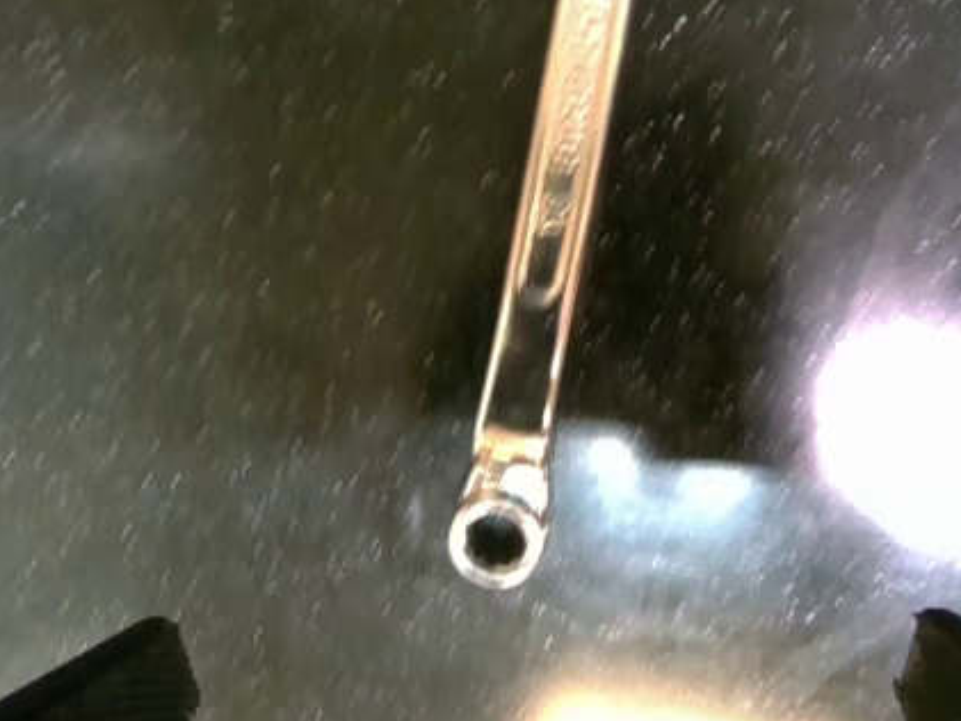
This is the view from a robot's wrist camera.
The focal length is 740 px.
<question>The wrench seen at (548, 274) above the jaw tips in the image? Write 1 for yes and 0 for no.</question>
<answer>1</answer>
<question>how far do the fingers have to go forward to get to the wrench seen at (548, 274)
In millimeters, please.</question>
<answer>48 mm</answer>
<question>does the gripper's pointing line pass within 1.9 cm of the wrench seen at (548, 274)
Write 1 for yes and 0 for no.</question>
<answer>0</answer>
